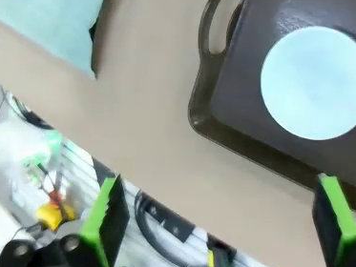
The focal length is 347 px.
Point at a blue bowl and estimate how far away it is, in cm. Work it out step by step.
Location: (317, 82)
Opposite edges: (317, 26), (317, 139)
Apparent span = 139 - 26 = 113 px
True span: about 11.4 cm
Distance from the camera = focal length * true span / apparent span = 347 * 11.4 / 113 = 35.0 cm
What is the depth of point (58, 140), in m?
0.809
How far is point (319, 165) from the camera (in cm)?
40.0
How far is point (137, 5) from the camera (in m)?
0.475
